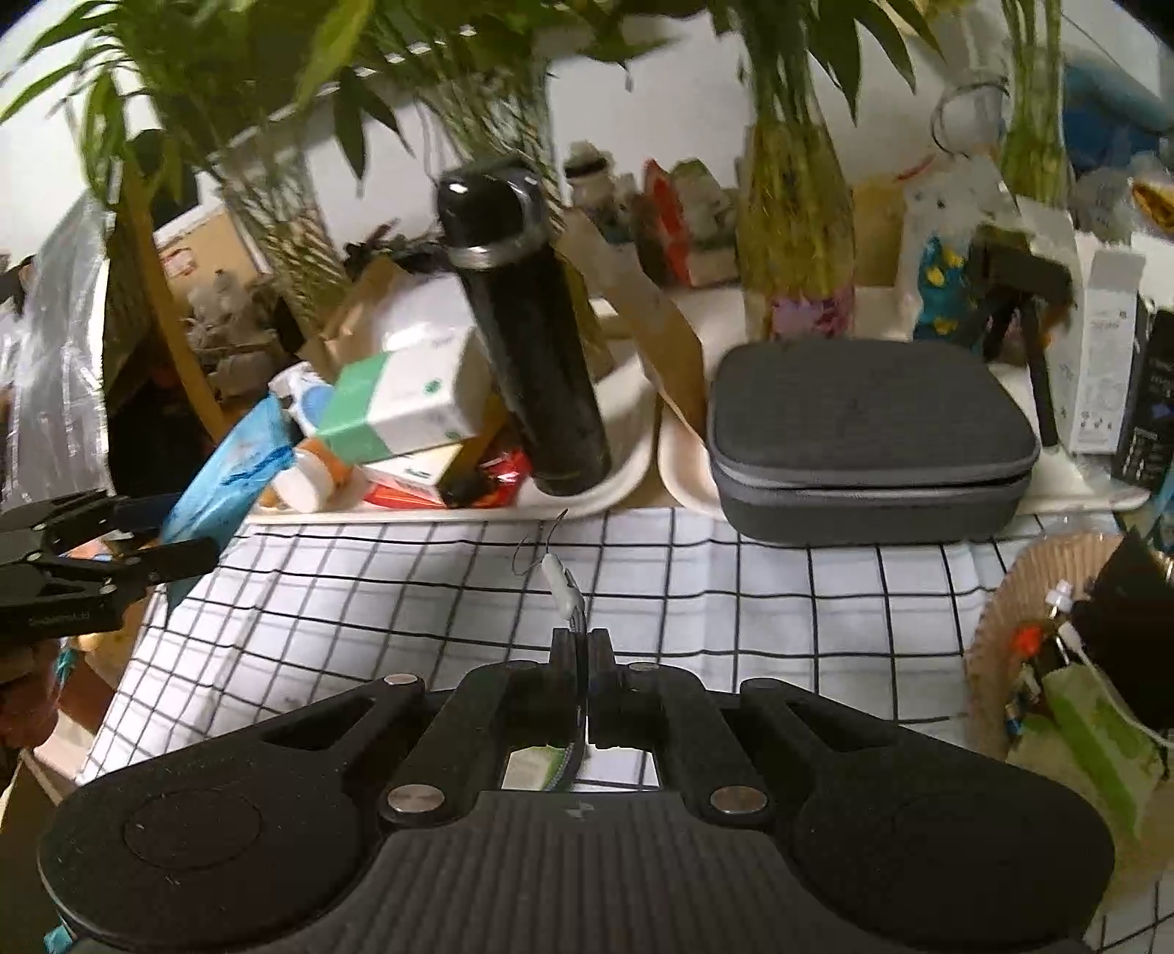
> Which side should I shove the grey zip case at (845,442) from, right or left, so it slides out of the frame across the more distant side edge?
right
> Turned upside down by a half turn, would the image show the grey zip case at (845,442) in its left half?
yes
